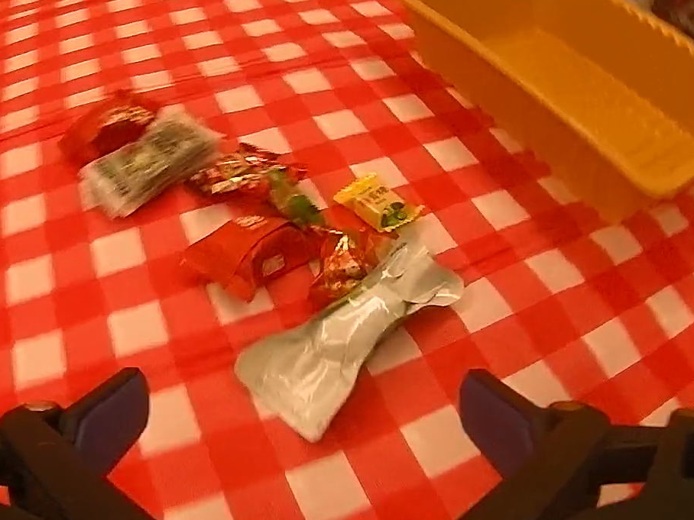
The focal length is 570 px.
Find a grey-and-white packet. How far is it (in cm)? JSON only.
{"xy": [150, 163], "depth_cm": 32.7}
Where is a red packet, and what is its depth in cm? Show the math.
Pixel: (244, 256)
Opposite edges: (205, 281), (296, 226)
Size in pixels = √((296 - 205)² + (281 - 226)²) = 106 px
Actual size ≈ 5.5 cm
Distance = focal length × actual size / size in pixels = 570 × 5.5 / 106 = 29.6 cm
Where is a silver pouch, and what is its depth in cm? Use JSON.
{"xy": [348, 339], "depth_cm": 24.8}
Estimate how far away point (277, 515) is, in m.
0.214
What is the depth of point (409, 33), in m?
0.474
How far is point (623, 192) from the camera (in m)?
0.290
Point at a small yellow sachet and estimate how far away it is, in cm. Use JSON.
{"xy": [377, 205], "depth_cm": 31.8}
